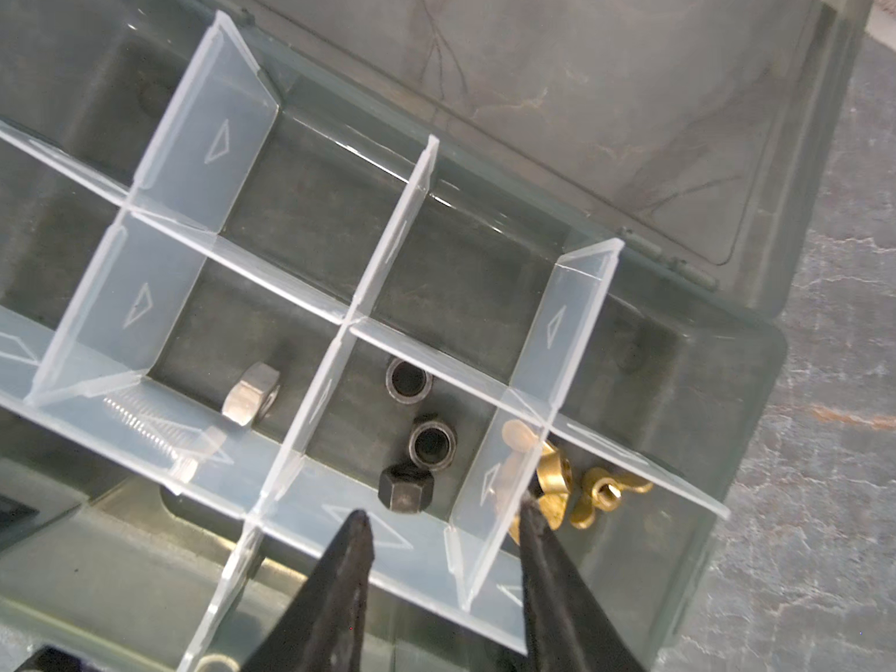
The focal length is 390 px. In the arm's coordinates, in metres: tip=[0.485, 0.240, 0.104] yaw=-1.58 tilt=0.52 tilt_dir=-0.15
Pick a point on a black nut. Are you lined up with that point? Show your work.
Black nut: pixel (406, 486)
Where the gripper would land: (430, 447)
Gap right in the image ≈ -0.011 m
Gap up in the image ≈ -0.011 m
Image right, in the arm's axes = (cos(yaw), sin(yaw)) = (cos(-1.58), sin(-1.58)) = (-0.009, -1.000)
Image up, in the arm's axes = (-sin(yaw), cos(yaw)) = (1.000, -0.009)
Move = gap right · image right + gap up · image up = -0.011 · (-0.009, -1.000) + (-0.011) · (1.000, -0.009) = (-0.011, 0.011) m
Goal = tip + move = (0.485, 0.240) + (-0.011, 0.011) = (0.474, 0.251) m
Length of the move = √((-0.011)² + 0.011²) = 0.016 m
Lined up (within 0.02 m)? 0.016 < 0.02, so yes
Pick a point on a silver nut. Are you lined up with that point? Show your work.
Silver nut: pixel (255, 391)
Where the gripper would land: (430, 447)
Gap right in the image ≈ -0.070 m
Gap up in the image ≈ 0.025 m
Image right, in the arm's axes = (cos(yaw), sin(yaw)) = (cos(-1.58), sin(-1.58)) = (-0.009, -1.000)
Image up, in the arm's axes = (-sin(yaw), cos(yaw)) = (1.000, -0.009)
Move = gap right · image right + gap up · image up = -0.070 · (-0.009, -1.000) + 0.025 · (1.000, -0.009) = (0.026, 0.070) m
Goal = tip + move = (0.485, 0.240) + (0.026, 0.070) = (0.511, 0.310) m
Length of the move = √(0.026² + 0.070²) = 0.075 m
Lined up (within 0.02 m)? 0.075 ≥ 0.02, so no
